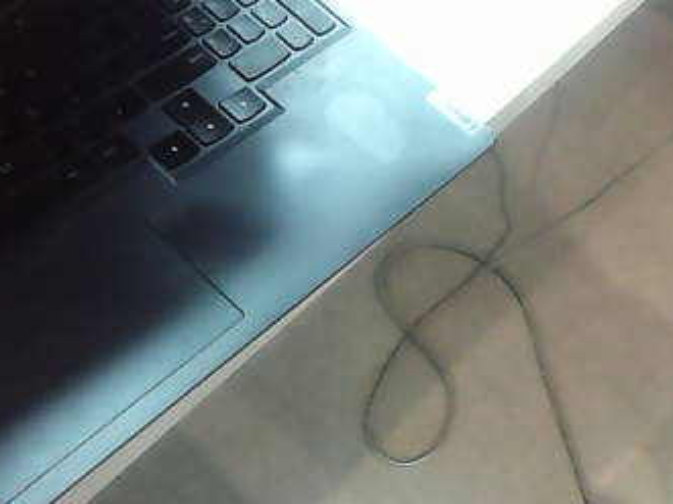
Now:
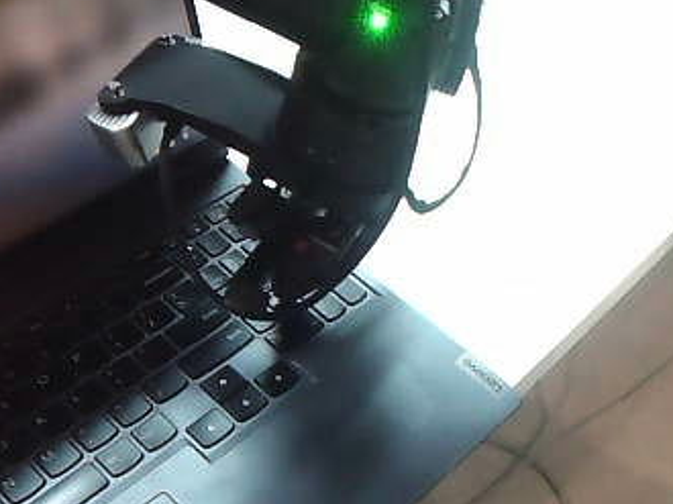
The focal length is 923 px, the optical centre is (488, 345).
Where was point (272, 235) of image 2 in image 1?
moved
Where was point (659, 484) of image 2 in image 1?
[619, 291]
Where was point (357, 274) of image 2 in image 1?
[325, 3]
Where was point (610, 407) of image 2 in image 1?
[574, 216]
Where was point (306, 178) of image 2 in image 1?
moved
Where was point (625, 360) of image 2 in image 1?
[590, 169]
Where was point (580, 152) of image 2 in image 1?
out of view
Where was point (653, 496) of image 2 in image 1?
[613, 303]
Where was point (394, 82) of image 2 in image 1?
moved
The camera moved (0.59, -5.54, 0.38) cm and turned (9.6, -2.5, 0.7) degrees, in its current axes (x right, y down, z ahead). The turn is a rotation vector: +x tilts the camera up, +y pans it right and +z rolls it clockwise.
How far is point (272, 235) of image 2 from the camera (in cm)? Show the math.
In image 1: it moved, so can't triangulate
Estimated depth ≈ 39.0 cm
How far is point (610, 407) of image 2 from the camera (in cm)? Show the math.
In image 1: (574, 216)
Lens distortion: small
Corrected for the turn = (574, 216) rotated by (-9.6, 2.5, -0.7) degrees = (613, 370)
Disparity in y = 370 − 407 = -37 px
Pixels from centre = 370 − 345 = 25 px
Depth = (focal length × move down − pixels from centre × move ahead) / disparity = (923 × (-5.54) − 25 × 0.38) / (-37) = (-5113.42 − 9.5) / (-37) = -5122.92 / (-37) = 138.5 cm
